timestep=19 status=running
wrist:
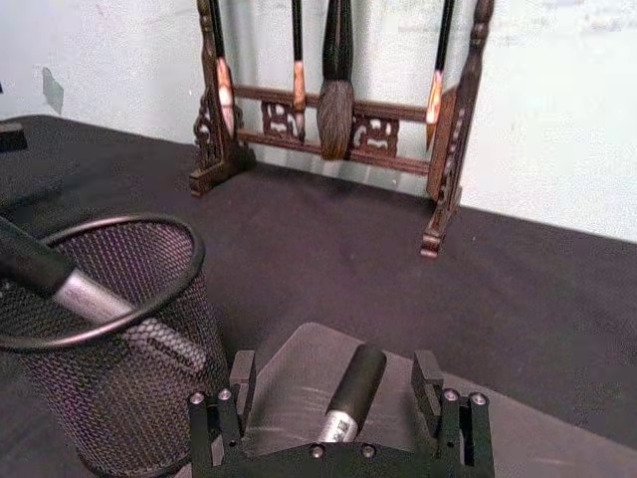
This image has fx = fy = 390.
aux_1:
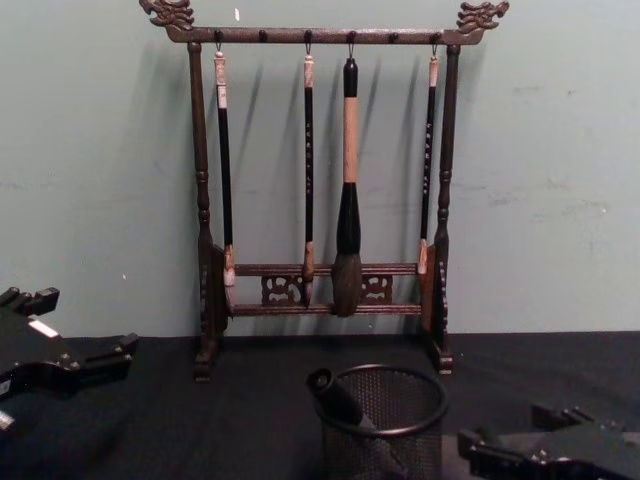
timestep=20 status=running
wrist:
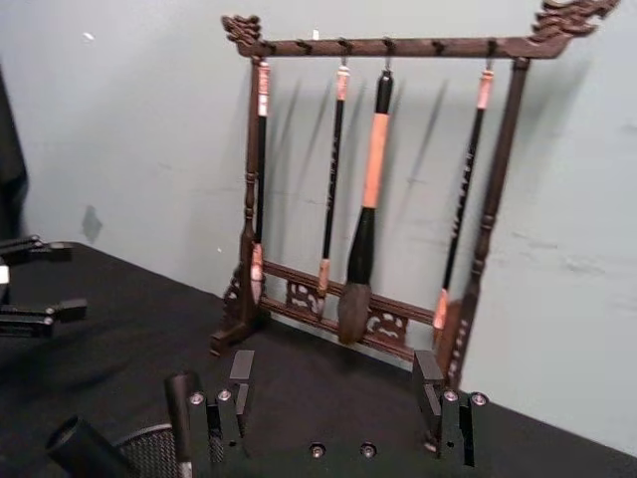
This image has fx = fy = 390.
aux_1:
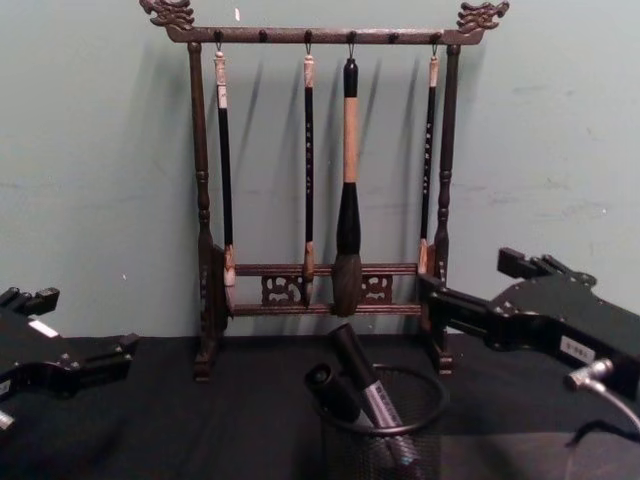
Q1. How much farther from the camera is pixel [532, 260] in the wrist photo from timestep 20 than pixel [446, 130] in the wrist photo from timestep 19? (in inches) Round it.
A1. 2 inches

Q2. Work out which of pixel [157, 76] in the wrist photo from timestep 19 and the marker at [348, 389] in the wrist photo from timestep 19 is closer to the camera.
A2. The marker at [348, 389] in the wrist photo from timestep 19

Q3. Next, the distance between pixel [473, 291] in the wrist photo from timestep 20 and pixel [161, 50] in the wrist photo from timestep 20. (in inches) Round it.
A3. 20 inches

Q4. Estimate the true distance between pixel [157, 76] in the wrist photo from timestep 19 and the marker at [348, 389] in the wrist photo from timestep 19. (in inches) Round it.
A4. 20 inches

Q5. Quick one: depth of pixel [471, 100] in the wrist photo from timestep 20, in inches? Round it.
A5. 14 inches

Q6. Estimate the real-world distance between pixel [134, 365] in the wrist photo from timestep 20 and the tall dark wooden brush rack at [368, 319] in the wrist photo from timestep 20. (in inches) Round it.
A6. 10 inches

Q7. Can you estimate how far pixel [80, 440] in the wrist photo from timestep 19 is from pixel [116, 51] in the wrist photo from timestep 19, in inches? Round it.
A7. 21 inches

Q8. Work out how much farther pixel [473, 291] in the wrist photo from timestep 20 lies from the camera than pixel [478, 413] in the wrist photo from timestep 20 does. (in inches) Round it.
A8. 8 inches

